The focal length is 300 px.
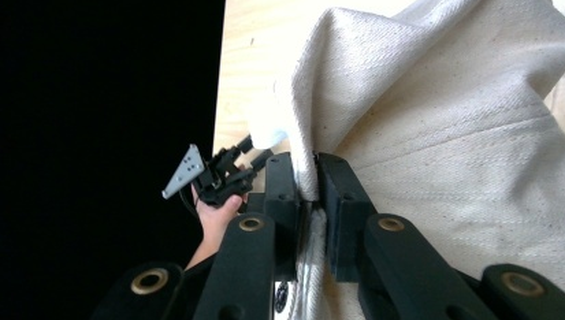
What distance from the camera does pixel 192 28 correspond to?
49.66 inches

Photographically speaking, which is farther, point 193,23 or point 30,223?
point 193,23

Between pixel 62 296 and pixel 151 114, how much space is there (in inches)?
28.39

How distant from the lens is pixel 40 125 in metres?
0.954

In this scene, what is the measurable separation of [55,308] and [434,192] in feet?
4.305

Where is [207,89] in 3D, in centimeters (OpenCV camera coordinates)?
(-33.6, -31.5, 132.3)

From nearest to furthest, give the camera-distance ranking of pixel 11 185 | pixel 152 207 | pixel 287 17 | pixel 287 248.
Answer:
pixel 287 248 < pixel 287 17 < pixel 11 185 < pixel 152 207

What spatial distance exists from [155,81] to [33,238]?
2.252 ft

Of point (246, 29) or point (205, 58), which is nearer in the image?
point (246, 29)

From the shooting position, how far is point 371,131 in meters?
0.178

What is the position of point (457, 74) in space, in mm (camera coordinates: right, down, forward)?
(104, -51, 176)

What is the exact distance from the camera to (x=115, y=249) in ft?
3.711

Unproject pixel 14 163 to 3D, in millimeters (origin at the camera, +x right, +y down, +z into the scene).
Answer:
(-850, 11, 925)

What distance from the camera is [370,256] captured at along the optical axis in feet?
0.233

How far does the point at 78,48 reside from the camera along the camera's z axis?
1.002m

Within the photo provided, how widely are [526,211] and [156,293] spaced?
0.649 feet

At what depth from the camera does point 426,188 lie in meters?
0.177

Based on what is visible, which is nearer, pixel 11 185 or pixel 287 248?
pixel 287 248

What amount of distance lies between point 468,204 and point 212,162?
399 mm

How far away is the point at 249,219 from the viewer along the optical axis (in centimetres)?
7.7

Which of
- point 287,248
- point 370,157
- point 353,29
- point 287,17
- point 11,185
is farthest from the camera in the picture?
point 11,185

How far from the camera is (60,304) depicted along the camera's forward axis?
1.028 m

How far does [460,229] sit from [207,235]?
396 millimetres
